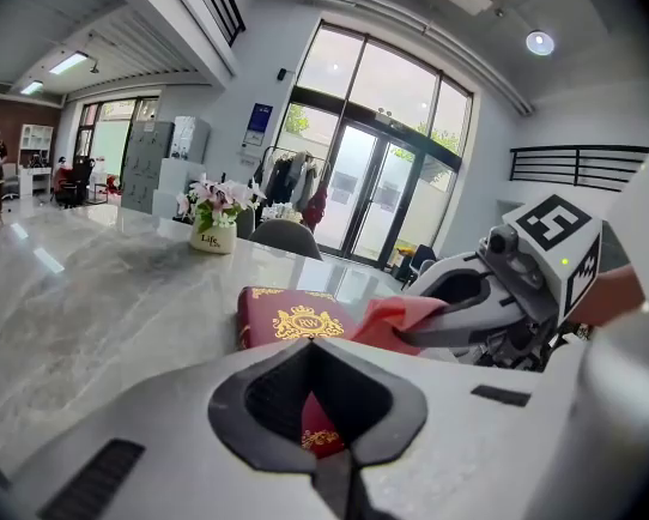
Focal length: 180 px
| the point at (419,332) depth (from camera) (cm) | 13 |
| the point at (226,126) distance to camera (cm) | 222 |
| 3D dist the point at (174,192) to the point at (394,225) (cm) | 382 |
